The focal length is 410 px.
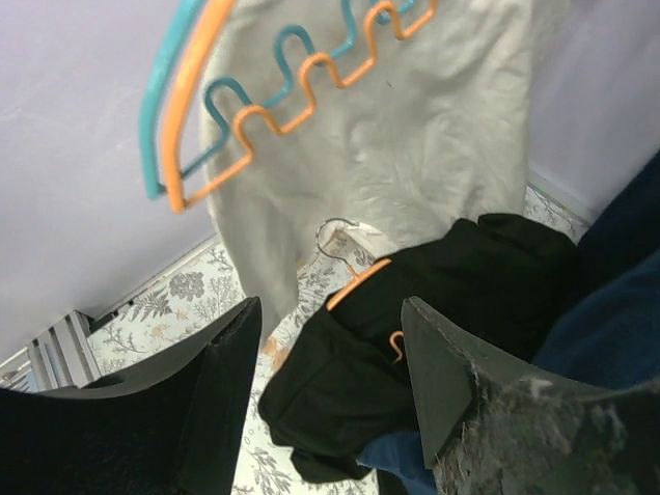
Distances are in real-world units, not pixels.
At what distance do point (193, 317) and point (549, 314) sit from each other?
49.8 cm

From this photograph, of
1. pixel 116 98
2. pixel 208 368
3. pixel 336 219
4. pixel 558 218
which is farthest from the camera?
pixel 558 218

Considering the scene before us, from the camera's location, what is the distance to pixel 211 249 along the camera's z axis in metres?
0.693

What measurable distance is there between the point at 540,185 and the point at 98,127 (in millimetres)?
644

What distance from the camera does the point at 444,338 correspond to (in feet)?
0.330

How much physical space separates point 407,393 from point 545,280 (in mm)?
201

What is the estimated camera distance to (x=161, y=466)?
67 mm

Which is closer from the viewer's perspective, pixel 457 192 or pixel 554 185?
pixel 457 192

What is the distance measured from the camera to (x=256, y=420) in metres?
0.538

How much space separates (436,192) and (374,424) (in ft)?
0.913

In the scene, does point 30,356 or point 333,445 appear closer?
point 333,445

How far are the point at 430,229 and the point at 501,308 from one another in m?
0.124

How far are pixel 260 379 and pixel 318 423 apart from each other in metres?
0.120

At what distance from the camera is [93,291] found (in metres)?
0.680

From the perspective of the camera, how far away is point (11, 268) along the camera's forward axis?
56.7 cm

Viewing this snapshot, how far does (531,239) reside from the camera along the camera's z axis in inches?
18.01

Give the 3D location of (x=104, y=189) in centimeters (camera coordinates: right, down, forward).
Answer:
(-32.0, -8.2, 57.4)

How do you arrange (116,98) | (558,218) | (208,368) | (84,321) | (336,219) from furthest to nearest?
(84,321) > (558,218) > (116,98) > (336,219) > (208,368)

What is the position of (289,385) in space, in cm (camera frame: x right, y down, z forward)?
(-5.0, 16.9, 49.6)

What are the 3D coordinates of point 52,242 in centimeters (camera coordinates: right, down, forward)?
(-39.8, -0.7, 57.9)

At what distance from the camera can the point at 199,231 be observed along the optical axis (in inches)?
28.91

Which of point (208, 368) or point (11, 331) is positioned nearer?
point (208, 368)

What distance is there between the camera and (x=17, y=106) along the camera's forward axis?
0.448 m
